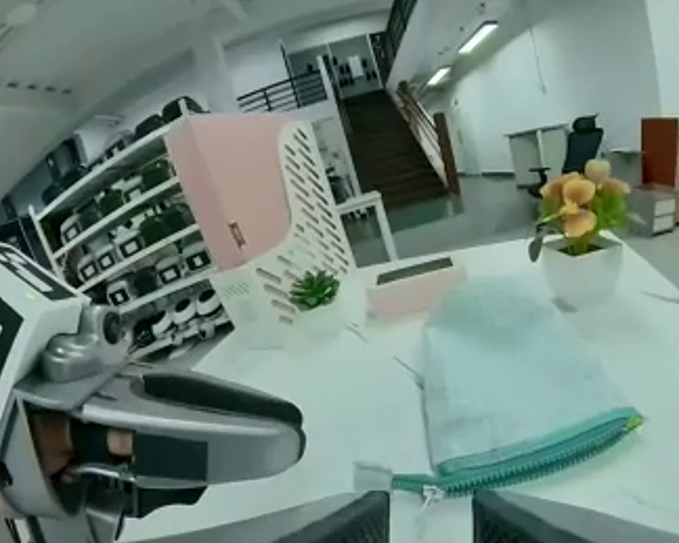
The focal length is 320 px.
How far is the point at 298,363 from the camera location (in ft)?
1.297

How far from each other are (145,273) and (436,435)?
3545mm

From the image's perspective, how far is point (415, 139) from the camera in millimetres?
4973

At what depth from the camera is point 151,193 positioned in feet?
9.074

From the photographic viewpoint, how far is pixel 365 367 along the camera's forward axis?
0.327m

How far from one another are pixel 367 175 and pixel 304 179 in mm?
4736

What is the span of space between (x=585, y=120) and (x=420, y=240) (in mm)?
2103

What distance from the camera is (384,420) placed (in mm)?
241

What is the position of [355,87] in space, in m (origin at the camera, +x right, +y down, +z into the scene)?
(0.124, -2.864, 4.818)

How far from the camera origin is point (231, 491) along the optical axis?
9.02 inches

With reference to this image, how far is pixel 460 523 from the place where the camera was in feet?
0.434

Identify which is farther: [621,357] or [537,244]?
[537,244]

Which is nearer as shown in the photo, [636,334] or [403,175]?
[636,334]

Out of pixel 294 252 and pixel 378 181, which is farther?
pixel 378 181

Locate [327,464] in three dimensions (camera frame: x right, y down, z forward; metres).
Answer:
(-0.015, 0.145, 0.219)

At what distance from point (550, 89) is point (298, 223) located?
4205 mm

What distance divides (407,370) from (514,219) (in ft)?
11.284

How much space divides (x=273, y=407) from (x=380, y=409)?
0.120m

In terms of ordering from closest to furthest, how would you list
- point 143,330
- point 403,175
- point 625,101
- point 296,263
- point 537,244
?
1. point 537,244
2. point 296,263
3. point 625,101
4. point 143,330
5. point 403,175

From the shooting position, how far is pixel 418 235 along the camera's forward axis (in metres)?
3.522

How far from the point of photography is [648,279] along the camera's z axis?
0.265m

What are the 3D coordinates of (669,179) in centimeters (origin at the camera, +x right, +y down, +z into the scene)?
(272.1, -98.9, 181.3)

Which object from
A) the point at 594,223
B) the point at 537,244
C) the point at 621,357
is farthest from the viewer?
the point at 537,244
